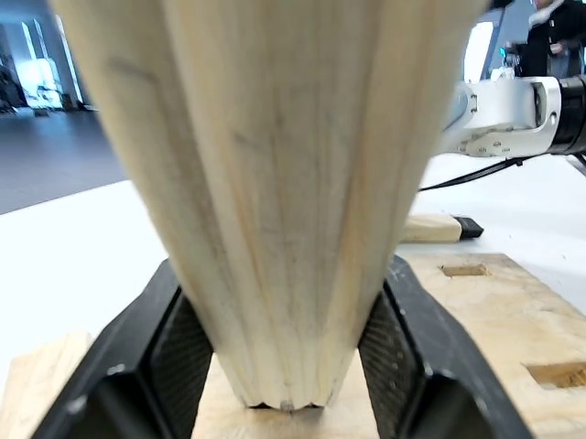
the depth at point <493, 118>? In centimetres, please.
24.4 centimeters.
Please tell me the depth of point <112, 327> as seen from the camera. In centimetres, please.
6.8 centimeters.
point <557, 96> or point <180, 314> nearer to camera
Point <180, 314>.
